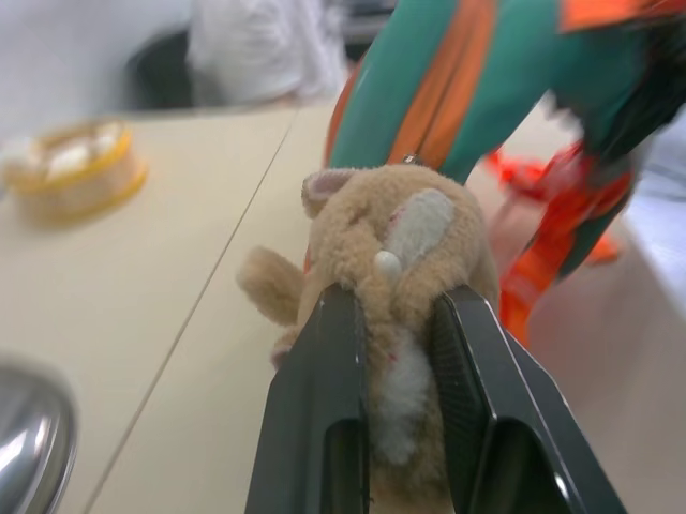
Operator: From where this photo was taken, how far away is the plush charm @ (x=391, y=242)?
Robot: 3.5 in
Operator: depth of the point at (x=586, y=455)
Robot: 2.2 in
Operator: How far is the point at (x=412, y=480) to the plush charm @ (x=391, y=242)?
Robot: 1.8 in
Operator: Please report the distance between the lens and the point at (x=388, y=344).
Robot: 3.1 in
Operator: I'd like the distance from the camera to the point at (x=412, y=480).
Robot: 2.9 in
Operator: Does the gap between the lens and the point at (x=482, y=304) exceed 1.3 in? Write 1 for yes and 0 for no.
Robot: 1
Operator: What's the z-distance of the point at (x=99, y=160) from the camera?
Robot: 20.5 in
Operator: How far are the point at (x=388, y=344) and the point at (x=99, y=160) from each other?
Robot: 22.1 in
